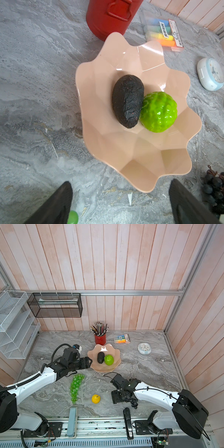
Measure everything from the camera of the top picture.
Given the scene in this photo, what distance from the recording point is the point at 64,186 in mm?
88

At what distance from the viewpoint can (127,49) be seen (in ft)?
0.791

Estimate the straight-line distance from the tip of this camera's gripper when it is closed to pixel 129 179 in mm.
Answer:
88

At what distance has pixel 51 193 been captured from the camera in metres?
0.188

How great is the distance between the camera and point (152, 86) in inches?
11.25

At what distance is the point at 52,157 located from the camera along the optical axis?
19.9 centimetres

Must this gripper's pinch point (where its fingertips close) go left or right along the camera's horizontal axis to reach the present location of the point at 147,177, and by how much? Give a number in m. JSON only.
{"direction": "right", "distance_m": 0.050}

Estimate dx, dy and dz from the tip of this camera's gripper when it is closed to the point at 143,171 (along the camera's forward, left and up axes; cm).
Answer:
(10.7, -4.5, -3.8)

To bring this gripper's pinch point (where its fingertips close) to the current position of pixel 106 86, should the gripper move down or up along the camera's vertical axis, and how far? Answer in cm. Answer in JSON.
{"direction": "up", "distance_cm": 9.8}

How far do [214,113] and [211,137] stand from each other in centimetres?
8.2

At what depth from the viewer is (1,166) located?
0.176 metres

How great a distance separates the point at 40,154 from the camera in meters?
0.195

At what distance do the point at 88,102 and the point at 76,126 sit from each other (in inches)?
2.07

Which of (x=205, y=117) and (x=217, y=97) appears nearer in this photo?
(x=205, y=117)

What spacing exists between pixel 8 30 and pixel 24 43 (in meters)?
0.028

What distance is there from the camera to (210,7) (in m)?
0.469

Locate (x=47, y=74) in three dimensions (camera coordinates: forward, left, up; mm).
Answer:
(227, 110, 59)

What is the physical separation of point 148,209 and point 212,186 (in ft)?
0.568

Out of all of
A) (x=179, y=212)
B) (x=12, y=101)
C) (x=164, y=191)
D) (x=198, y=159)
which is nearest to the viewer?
(x=179, y=212)

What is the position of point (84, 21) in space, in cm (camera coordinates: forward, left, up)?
(28.2, 5.8, 18.3)

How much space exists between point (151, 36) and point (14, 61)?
1.015 ft

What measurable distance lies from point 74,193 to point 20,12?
0.992 feet

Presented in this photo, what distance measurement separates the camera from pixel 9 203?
0.170 metres

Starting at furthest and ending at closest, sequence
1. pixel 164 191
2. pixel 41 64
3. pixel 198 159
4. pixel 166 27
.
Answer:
1. pixel 166 27
2. pixel 198 159
3. pixel 164 191
4. pixel 41 64

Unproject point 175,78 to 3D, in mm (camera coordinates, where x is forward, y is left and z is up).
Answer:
(272, -143, 70)

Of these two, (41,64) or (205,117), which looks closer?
(41,64)

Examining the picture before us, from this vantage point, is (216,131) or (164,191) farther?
(216,131)
